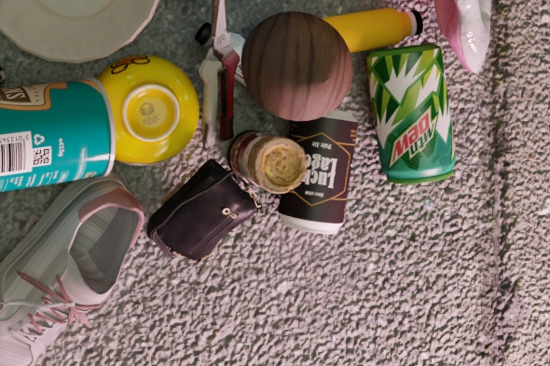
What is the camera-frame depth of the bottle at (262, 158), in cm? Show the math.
Opposite edges: (228, 162), (307, 162)
Actual span across the view ≈ 8.1 cm
Span in pixels = 307 - 228 = 79 px
Focal length ≈ 860 px
Distance from the camera = focal length × actual span / span in pixels = 860 × 8.1 / 79 = 88.2 cm
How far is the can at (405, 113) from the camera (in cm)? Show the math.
Opposite edges: (403, 47), (422, 182)
Actual span across the view ≈ 15.0 cm
Span in pixels = √((422 - 403)² + (182 - 47)²) = 136 px
Distance from the camera = focal length × actual span / span in pixels = 860 × 15.0 / 136 = 94.9 cm
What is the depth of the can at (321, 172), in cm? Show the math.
Opposite edges: (335, 110), (317, 233)
Actual span across the view ≈ 13.3 cm
Span in pixels = √((335 - 317)² + (233 - 110)²) = 124 px
Distance from the camera = focal length × actual span / span in pixels = 860 × 13.3 / 124 = 92.2 cm
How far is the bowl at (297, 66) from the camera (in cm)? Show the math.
Opposite edges: (241, 65), (352, 65)
Actual span across the view ≈ 11.4 cm
Span in pixels = 352 - 241 = 111 px
Distance from the camera = focal length × actual span / span in pixels = 860 × 11.4 / 111 = 88.3 cm
